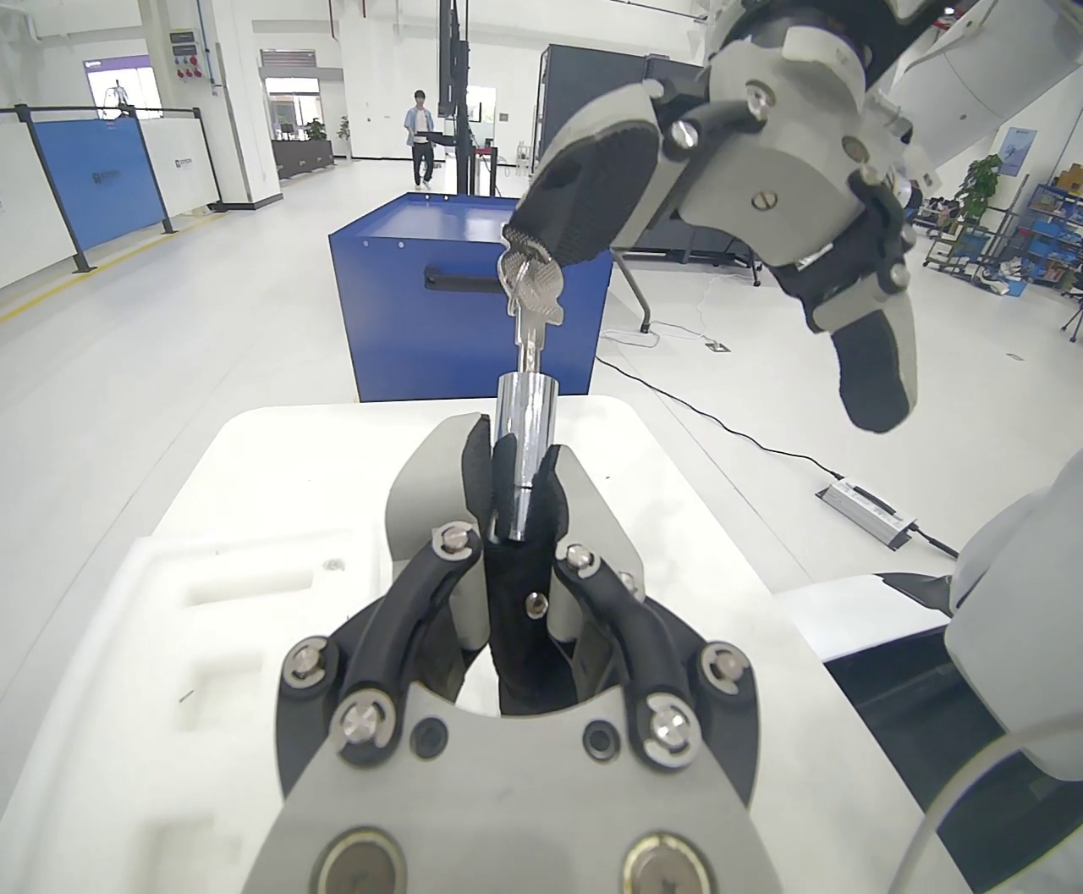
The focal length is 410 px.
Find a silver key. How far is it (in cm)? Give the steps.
Location: (533, 297)
Opposite edges: (508, 302), (561, 290)
Size in the image = √((561 − 508)² + (302 − 290)²) = 54 px
True size ≈ 1.8 cm
Distance from the camera = focal length × true size / size in the image = 410 × 1.8 / 54 = 13.7 cm
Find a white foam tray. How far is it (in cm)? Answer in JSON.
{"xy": [170, 593], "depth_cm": 30.9}
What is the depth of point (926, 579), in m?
0.741
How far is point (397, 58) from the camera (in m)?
5.420
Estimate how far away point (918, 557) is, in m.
1.249
